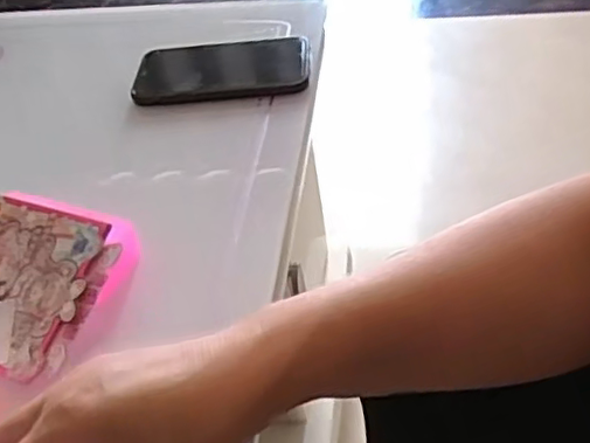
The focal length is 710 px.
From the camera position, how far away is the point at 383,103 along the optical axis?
5.076 feet

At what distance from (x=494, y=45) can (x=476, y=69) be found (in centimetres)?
8.5

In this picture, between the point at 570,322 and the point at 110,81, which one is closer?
the point at 570,322

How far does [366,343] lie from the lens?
32.3 cm

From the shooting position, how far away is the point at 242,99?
602 millimetres

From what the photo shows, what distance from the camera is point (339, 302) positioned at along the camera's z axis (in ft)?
1.065

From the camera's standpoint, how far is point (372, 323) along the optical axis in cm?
32.3

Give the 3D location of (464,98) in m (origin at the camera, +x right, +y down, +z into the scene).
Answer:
(0.355, -0.258, 1.452)

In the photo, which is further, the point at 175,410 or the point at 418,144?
the point at 418,144

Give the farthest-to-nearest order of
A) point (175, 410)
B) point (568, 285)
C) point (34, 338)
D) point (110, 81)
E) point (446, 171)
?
1. point (446, 171)
2. point (110, 81)
3. point (34, 338)
4. point (568, 285)
5. point (175, 410)

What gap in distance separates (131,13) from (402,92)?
2.887 ft

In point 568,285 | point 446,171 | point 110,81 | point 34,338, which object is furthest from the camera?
point 446,171

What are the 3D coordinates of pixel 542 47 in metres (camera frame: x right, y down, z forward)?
(0.537, -0.378, 1.487)

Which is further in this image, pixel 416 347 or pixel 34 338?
pixel 34 338

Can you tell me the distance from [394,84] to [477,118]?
0.640 ft

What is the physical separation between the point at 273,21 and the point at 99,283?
36.1 cm

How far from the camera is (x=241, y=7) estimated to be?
71.5cm

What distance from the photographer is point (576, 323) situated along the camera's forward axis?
33.7 cm

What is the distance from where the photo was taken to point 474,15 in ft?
5.315

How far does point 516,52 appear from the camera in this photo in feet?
4.865

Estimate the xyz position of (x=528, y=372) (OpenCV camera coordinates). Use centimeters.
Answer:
(11.5, 7.3, 34.7)

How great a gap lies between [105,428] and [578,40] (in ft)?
4.856

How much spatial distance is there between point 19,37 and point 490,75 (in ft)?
3.323
